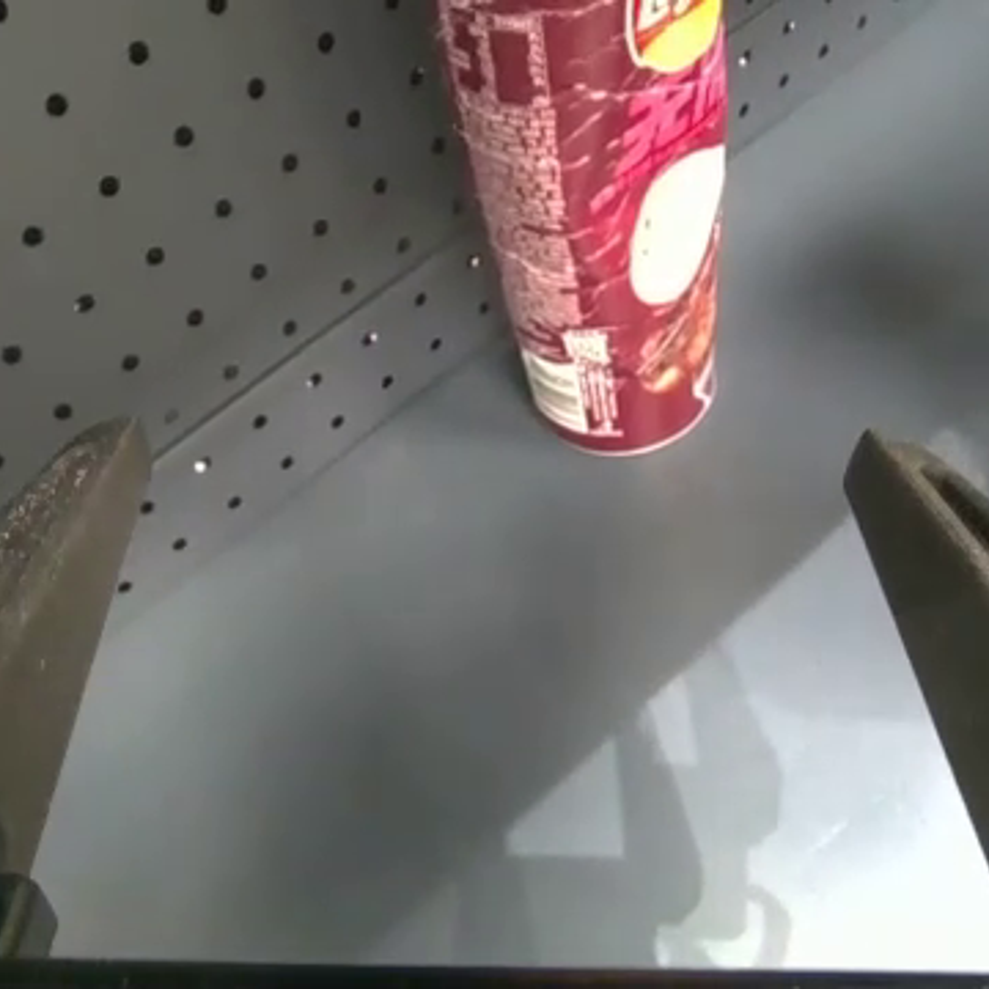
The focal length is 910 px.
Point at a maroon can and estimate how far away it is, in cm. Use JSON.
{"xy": [586, 78], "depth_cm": 21.0}
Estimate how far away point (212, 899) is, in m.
0.270
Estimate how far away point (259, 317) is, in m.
0.297
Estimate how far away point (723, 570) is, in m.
0.293
